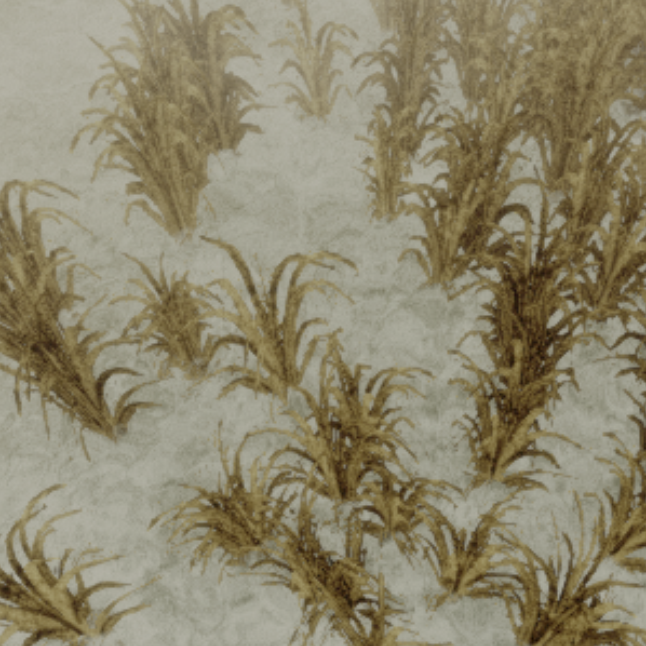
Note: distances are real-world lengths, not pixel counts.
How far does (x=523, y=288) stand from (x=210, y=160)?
4.21m

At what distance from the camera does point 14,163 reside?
25.8ft

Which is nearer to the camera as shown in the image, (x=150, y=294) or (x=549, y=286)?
(x=549, y=286)

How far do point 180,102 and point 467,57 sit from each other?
309cm

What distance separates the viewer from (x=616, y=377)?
528 cm

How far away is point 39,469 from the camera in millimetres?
5668

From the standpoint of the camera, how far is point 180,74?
605cm

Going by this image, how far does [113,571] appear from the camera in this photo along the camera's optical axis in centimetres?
512

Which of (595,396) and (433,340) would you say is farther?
(433,340)

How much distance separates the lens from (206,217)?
721 centimetres

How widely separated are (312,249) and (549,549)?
358 cm

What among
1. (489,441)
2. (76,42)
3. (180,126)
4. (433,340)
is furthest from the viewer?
(76,42)

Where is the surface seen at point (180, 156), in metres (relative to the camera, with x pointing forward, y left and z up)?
(6.31, 1.14, 1.39)

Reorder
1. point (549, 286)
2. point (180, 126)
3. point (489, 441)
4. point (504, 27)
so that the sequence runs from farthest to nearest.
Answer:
1. point (504, 27)
2. point (180, 126)
3. point (549, 286)
4. point (489, 441)

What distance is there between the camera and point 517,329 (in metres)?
5.03

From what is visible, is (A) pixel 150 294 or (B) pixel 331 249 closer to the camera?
(A) pixel 150 294

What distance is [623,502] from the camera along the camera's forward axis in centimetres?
402

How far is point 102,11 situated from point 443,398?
6897 mm

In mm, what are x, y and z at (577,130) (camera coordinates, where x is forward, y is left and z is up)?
(6205, -2376, 1773)

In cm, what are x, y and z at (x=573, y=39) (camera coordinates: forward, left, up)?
(629, -235, 262)

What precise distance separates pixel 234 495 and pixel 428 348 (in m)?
2.51

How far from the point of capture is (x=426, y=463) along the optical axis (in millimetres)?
5365

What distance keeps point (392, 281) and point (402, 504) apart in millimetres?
2932
